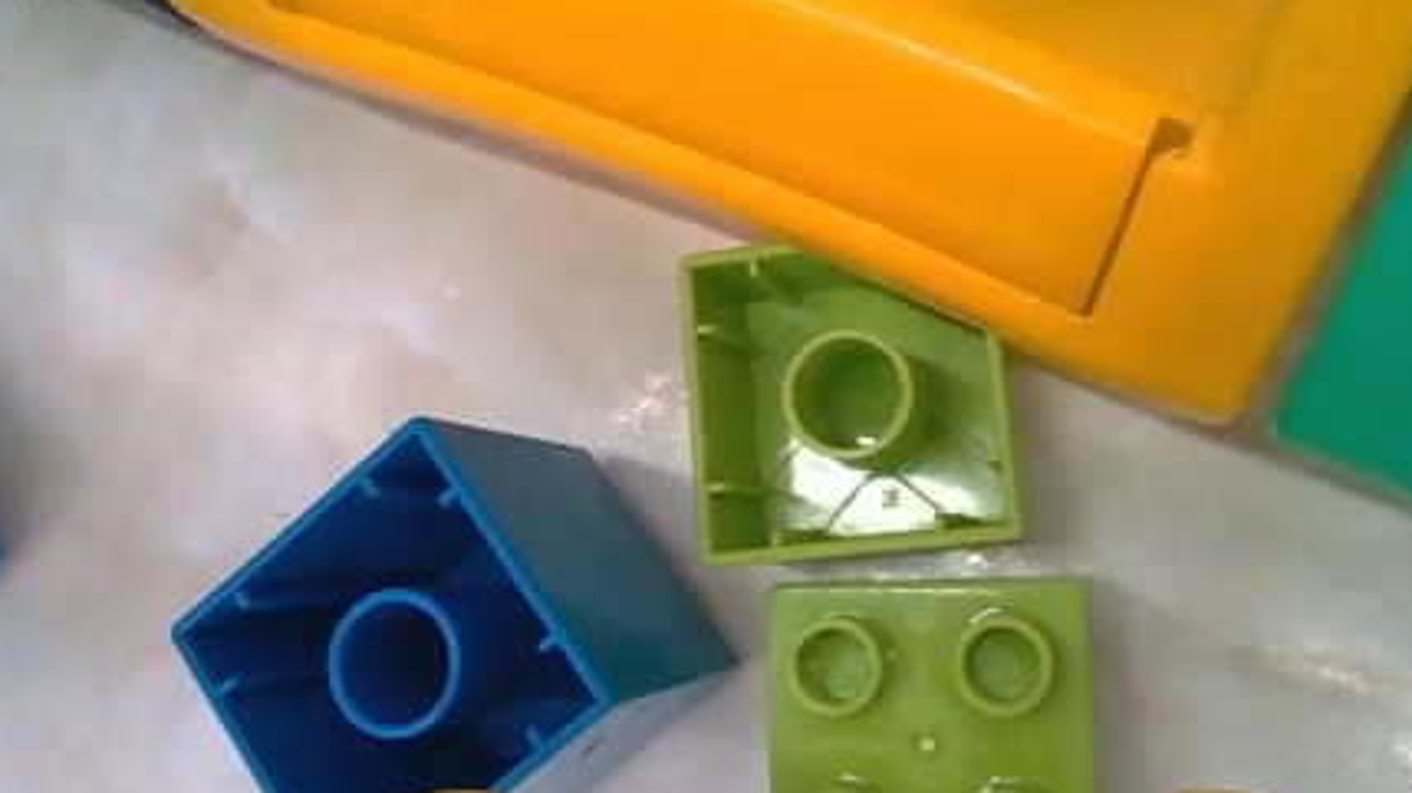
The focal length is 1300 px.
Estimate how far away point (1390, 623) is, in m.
0.135
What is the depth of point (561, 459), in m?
0.143
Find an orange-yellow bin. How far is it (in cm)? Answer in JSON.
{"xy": [1104, 139], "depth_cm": 10.4}
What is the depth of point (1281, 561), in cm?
13.9
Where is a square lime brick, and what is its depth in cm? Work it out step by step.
Position in the image: (936, 774)
Edge pixels: (773, 751), (1095, 746)
Apparent size = √((1095 − 773)² + (751 − 746)²) = 322 px
Real size ≈ 3.1 cm
Depth = focal length × real size / apparent size = 1300 × 3.1 / 322 = 12.5 cm
